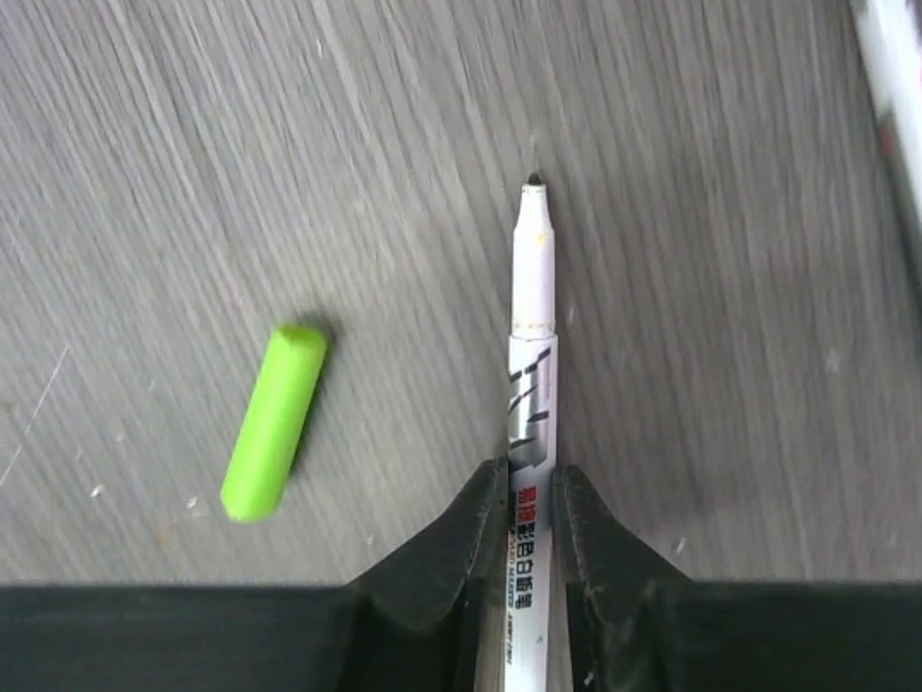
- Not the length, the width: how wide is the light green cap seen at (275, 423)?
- 1.2cm
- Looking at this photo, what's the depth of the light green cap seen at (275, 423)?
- 13.7cm
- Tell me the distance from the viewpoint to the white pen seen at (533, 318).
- 13.5cm
